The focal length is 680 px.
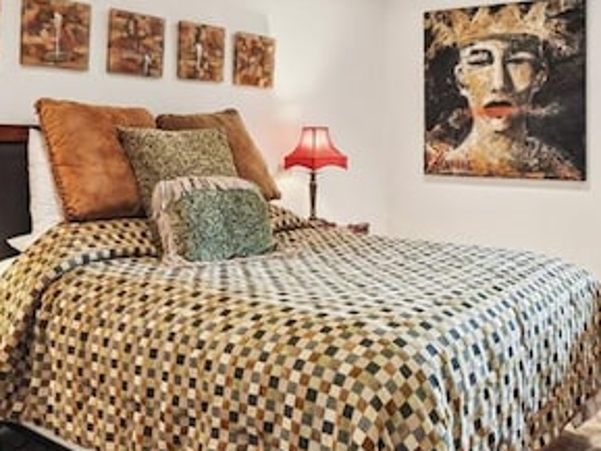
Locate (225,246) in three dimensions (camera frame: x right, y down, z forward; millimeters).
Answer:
(-296, 78, 2951)

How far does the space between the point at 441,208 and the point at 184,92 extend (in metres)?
2.21

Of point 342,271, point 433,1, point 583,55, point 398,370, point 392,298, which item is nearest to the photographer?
point 398,370

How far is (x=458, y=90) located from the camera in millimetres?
4917

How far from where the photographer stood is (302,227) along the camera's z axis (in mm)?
3670

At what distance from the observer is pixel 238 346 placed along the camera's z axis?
198 centimetres

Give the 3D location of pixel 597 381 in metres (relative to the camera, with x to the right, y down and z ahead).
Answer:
(1.25, 0.66, 2.78)

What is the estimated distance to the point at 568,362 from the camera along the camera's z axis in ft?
8.31

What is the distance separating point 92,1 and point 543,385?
2787 mm

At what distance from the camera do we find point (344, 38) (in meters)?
4.95

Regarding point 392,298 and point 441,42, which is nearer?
point 392,298

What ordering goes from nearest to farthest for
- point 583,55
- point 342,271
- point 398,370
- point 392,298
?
point 398,370 < point 392,298 < point 342,271 < point 583,55

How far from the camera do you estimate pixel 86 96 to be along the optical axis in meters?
3.56

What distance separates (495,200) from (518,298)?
8.74 feet

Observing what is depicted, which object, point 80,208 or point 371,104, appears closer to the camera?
point 80,208

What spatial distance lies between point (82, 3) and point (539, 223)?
3178mm

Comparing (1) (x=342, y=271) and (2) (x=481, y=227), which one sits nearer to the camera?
(1) (x=342, y=271)

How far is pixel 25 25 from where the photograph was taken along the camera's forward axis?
129 inches

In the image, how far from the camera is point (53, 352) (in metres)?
2.59

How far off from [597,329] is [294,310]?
149 cm

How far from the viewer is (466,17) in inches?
190

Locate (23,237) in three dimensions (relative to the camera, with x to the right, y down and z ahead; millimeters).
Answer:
(-1155, 37, 3164)

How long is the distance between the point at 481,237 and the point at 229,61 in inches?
87.8
